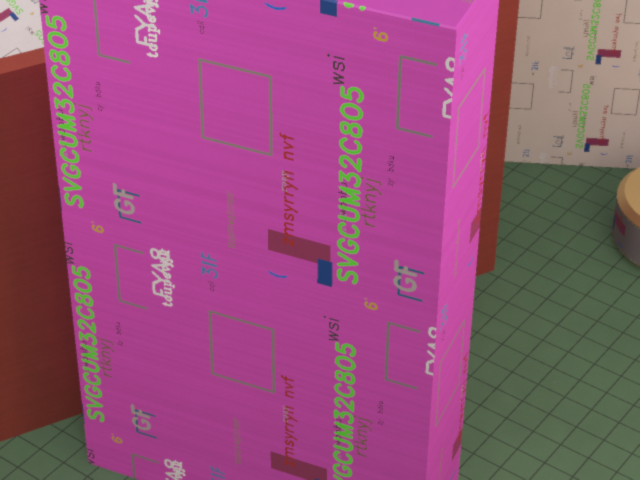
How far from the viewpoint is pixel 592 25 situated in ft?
3.34

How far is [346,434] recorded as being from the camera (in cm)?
77.4

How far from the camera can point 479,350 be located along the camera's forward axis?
93.9cm

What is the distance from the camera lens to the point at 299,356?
75.7 cm

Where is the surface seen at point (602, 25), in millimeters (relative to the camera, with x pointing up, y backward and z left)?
(131, -1017, -172)

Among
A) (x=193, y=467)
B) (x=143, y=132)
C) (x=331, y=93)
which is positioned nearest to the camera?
(x=331, y=93)

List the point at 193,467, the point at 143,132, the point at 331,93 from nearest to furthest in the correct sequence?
the point at 331,93 < the point at 143,132 < the point at 193,467

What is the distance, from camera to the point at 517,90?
105.0 centimetres

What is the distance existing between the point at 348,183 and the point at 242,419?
163 millimetres

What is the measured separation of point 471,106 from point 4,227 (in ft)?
0.83

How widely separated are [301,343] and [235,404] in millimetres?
61

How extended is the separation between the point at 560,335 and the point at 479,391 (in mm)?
68

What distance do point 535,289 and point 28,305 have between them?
0.31 meters

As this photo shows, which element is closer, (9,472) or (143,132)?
(143,132)

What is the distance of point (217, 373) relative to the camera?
78.6cm

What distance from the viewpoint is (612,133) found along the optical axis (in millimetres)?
1064

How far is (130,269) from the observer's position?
0.77 metres

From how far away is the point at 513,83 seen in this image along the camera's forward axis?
3.437ft

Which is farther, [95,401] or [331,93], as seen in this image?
[95,401]

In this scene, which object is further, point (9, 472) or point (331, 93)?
point (9, 472)

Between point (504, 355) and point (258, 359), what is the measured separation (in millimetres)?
213

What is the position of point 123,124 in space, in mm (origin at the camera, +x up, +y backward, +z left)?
(50, -719, 85)

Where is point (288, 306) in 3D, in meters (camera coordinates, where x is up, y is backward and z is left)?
(-0.030, -0.742, 0.014)
